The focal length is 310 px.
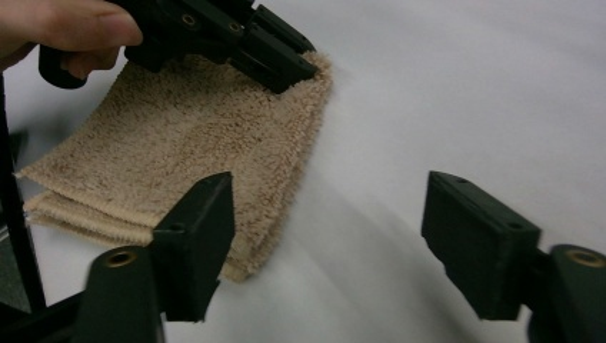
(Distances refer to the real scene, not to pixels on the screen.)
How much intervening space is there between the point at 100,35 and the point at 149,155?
58mm

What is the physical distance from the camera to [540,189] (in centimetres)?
12.5

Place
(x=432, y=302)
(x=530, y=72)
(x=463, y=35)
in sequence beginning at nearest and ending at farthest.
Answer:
(x=432, y=302) < (x=530, y=72) < (x=463, y=35)

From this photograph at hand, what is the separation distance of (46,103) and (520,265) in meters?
0.29

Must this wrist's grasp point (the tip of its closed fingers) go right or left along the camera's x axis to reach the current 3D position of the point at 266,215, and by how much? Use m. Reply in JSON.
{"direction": "left", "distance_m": 0.024}

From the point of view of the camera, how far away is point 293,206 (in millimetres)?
143

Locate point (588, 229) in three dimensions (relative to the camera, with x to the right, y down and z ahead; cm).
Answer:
(10.5, 2.1, 11.3)

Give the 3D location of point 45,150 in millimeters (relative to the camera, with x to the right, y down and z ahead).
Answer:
(-166, -13, 199)

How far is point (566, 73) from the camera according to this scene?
0.15 m

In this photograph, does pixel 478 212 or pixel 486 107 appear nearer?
pixel 478 212

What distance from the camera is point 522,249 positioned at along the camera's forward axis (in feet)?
0.20

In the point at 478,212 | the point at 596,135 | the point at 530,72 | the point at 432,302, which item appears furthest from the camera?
the point at 530,72

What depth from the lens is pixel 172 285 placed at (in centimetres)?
6.7

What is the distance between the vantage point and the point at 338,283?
121 millimetres

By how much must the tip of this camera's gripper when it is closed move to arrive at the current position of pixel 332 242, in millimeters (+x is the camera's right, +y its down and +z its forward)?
(4, 23, 18)

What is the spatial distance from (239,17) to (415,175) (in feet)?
0.38

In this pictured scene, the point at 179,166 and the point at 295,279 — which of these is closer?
the point at 295,279

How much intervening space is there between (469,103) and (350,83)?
0.06 meters

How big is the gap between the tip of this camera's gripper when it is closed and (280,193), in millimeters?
32

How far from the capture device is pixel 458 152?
0.462 ft

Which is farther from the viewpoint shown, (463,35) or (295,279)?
(463,35)

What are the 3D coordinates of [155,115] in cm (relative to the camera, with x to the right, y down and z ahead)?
(-8.1, -3.1, 17.0)

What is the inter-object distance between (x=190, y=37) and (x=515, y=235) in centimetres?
13.5

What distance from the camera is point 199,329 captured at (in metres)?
0.12

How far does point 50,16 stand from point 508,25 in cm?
22.4

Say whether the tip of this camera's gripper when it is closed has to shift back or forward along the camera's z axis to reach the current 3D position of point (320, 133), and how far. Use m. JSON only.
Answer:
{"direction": "forward", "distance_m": 0.050}

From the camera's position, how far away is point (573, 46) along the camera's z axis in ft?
0.52
